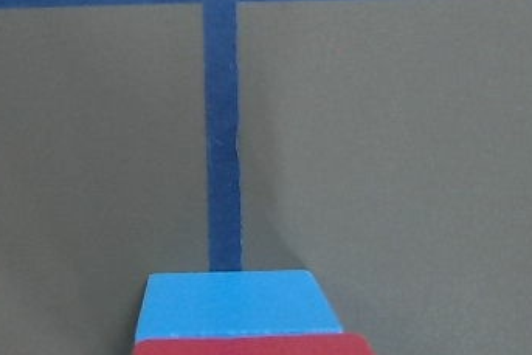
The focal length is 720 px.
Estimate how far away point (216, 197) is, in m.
0.21
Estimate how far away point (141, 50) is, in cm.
21.3
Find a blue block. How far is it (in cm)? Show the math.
Position in the image: (214, 317)
Edges: (142, 308), (326, 299)
Apparent size = √((326 - 142)² + (308 - 299)²) = 184 px
Real size ≈ 4.8 cm
Depth = focal length · real size / apparent size = 720 · 4.8 / 184 = 18.8 cm
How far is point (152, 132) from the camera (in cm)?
21.4
